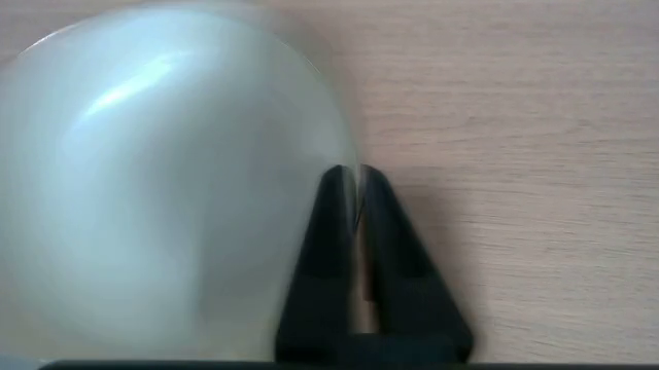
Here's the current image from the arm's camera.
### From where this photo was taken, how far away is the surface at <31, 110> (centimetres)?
16.2 centimetres

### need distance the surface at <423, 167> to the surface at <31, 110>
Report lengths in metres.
0.189 metres

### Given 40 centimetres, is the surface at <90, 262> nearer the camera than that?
yes

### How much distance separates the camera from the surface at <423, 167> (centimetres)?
14.1 centimetres

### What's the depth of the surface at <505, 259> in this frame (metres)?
0.126 metres

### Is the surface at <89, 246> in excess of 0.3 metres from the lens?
no

